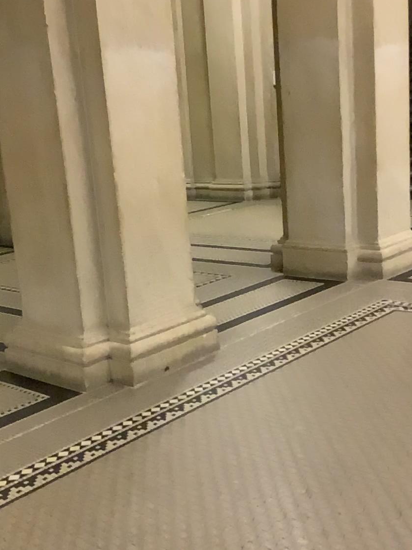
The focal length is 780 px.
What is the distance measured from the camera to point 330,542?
8.40 feet

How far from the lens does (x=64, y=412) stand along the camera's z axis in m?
3.85

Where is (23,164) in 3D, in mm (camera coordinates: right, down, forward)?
(-979, -592, 4218)

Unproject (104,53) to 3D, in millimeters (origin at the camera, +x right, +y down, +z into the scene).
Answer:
(-508, -1114, 3952)

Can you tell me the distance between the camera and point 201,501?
9.49 feet

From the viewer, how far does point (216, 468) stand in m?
3.15

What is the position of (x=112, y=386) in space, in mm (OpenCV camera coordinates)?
(-497, 595, 4174)

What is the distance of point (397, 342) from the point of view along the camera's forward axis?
14.8 ft

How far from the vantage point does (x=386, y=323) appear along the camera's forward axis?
15.9ft

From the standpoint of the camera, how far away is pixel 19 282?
4.39 metres

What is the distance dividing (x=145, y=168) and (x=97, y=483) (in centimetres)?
178

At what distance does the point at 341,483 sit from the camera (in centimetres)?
294

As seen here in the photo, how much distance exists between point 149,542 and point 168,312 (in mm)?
1910

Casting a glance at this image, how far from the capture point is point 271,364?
4.32 metres
